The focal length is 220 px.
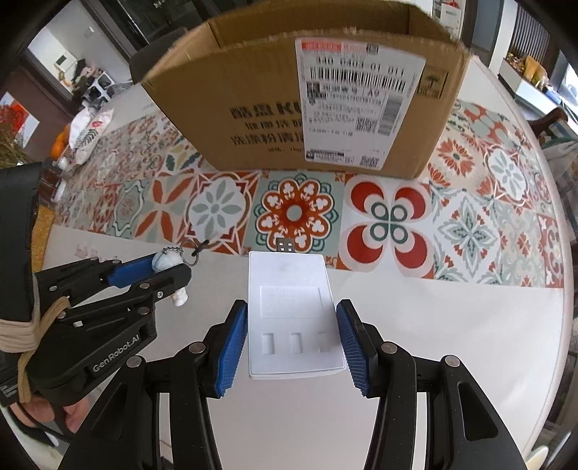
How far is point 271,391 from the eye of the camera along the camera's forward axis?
0.563 ft

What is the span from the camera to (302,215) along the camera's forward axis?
0.695ft

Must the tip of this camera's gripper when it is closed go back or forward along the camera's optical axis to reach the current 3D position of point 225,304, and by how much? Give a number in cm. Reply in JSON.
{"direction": "forward", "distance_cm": 7.4}

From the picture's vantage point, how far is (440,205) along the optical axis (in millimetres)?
186

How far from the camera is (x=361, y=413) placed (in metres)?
0.150

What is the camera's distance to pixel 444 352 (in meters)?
0.150

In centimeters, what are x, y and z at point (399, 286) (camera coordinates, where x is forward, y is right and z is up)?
(17.6, 9.2, -3.2)

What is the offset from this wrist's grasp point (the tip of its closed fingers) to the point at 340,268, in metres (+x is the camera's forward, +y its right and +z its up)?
(0.062, 0.040, 0.019)

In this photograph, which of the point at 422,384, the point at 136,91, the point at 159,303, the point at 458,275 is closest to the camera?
the point at 422,384

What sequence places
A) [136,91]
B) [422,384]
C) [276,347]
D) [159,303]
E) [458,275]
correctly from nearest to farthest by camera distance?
[422,384] → [276,347] → [458,275] → [159,303] → [136,91]

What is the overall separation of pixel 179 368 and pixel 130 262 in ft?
0.400

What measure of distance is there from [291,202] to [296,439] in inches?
9.25

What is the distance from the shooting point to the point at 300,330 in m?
0.108

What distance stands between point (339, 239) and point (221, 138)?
145mm

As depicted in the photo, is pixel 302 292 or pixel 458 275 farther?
pixel 458 275

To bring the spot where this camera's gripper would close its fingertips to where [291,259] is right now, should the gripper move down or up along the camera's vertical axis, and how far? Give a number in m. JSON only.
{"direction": "up", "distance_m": 0.030}

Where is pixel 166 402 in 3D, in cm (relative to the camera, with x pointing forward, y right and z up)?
(18.5, -14.9, -18.2)

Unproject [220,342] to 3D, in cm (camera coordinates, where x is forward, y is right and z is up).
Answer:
(8.0, -2.9, -3.7)

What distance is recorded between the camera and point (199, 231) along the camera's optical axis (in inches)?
9.14

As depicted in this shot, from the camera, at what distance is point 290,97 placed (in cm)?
12.9

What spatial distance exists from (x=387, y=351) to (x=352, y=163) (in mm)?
172

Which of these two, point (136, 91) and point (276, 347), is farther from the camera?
point (136, 91)

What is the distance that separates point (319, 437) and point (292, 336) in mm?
140

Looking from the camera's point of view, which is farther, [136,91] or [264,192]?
[136,91]

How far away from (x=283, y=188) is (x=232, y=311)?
0.506 ft

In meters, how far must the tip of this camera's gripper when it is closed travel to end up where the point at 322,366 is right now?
0.041

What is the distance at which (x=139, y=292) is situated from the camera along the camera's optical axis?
0.353 feet
